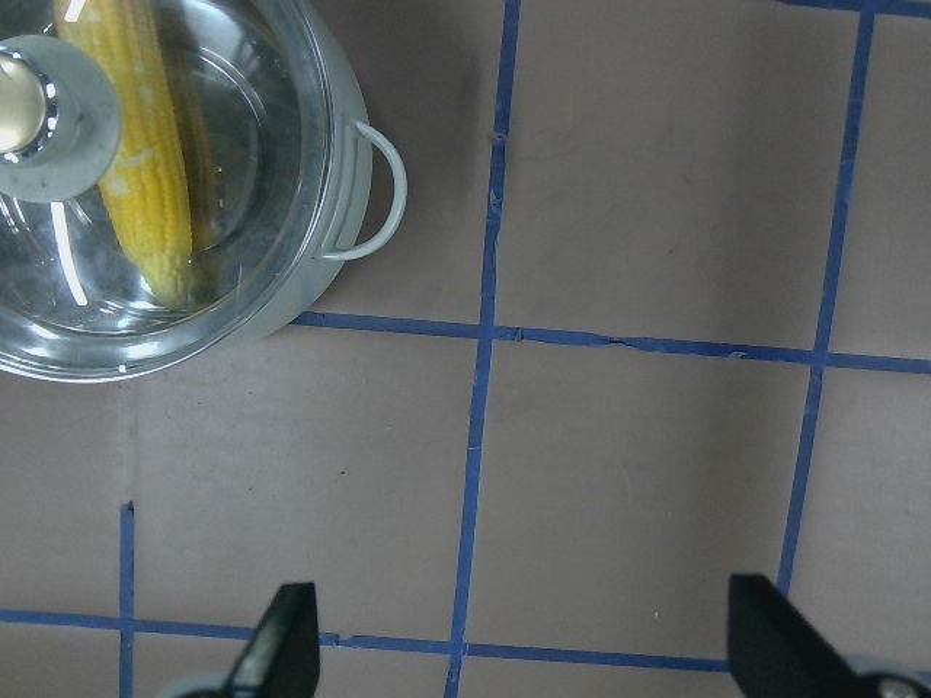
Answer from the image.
Q: How big is the sideways gap from the hand to the lid at (x=248, y=162), and which way in inches?
A: 5.7 inches left, approximately.
Q: How big is the sideways gap from the hand to the corn at (x=154, y=189), and which way in inches?
A: 7.2 inches left, approximately.
Q: In this picture, how far from the camera is the corn at (x=154, y=189) in inches?
A: That's 14.5 inches.
